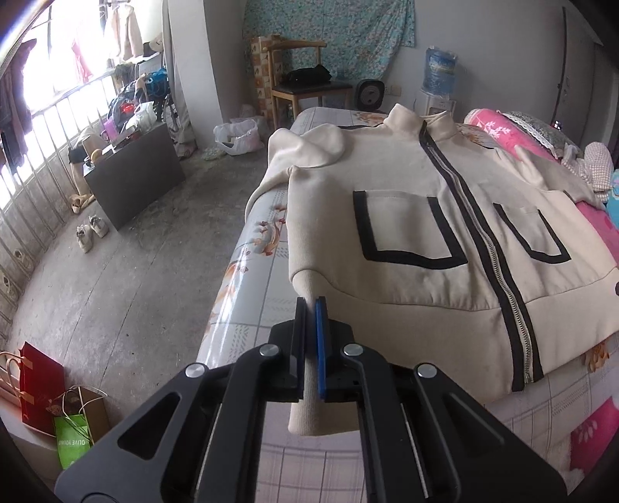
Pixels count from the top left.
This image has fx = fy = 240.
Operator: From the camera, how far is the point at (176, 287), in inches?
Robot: 30.7 inches.
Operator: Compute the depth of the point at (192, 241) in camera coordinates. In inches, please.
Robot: 36.6 inches.
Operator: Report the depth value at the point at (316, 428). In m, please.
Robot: 0.102 meters.
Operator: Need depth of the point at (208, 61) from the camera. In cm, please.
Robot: 106.8 centimeters.
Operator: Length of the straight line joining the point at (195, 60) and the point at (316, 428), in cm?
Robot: 179.9 centimeters.
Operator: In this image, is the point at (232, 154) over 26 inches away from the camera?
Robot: Yes.
